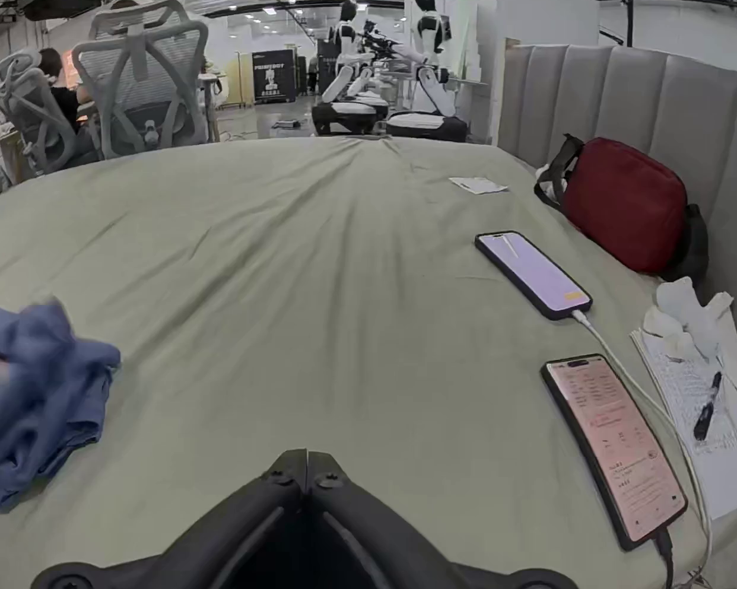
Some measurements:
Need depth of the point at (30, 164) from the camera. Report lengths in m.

Close to 1.083 m.

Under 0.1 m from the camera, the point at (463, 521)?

No

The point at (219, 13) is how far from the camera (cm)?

Approximately 482.7 cm.

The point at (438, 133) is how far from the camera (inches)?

That's 102.4 in.

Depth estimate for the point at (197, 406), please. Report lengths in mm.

The camera is 207 mm from the point at (197, 406).

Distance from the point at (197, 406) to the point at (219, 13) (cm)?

The distance is about 788.8 cm.

